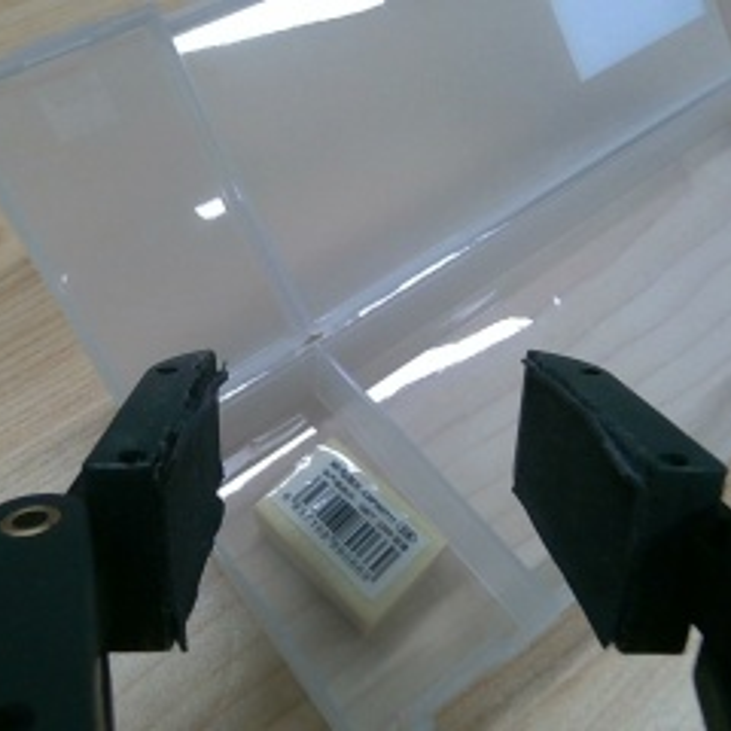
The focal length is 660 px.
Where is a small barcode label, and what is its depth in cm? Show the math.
Position in the image: (330, 494)
Edges: (298, 469), (397, 568)
Size in pixels = √((397 - 298)² + (568 - 469)²) = 140 px
Physical size ≈ 2.8 cm
Depth = focal length · physical size / size in pixels = 660 · 2.8 / 140 = 13.2 cm
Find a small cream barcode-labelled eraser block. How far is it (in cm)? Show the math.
Position in the image: (351, 534)
Edges: (294, 475), (406, 587)
Size in pixels = √((406 - 294)² + (587 - 475)²) = 158 px
Physical size ≈ 3.1 cm
Depth = focal length · physical size / size in pixels = 660 · 3.1 / 158 = 12.9 cm
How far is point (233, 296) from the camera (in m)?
0.135
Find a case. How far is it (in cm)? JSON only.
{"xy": [370, 193], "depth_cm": 14.9}
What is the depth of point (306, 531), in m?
0.129
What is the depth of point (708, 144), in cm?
20.9
